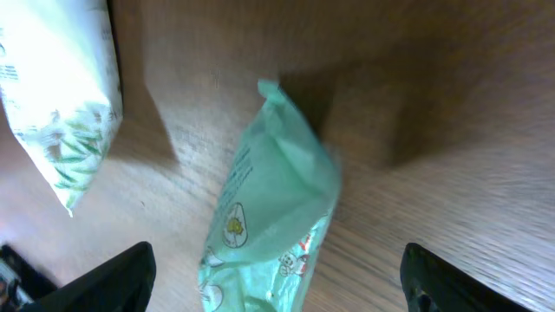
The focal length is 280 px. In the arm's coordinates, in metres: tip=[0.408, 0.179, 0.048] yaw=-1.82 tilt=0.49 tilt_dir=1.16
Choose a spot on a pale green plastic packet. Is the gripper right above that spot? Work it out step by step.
Pale green plastic packet: at (280, 193)
Spot straight below the gripper: (294, 233)
Gap right in the picture ≈ -0.008 m
Gap up in the picture ≈ 0.014 m
Picture right, in the arm's axes = (cos(yaw), sin(yaw)) = (cos(-1.82), sin(-1.82)) = (-0.247, -0.969)
Picture up, in the arm's axes = (-sin(yaw), cos(yaw)) = (0.969, -0.247)
Move = gap right × picture right + gap up × picture up = -0.008 × (-0.247, -0.969) + 0.014 × (0.969, -0.247) = (0.016, 0.004) m
New position = tip + move = (0.408, 0.179) + (0.016, 0.004) = (0.424, 0.183) m
Length of the move = √(0.016² + 0.004²) = 0.016 m
Lined up (within 0.02 m)? 0.016 < 0.02, so yes
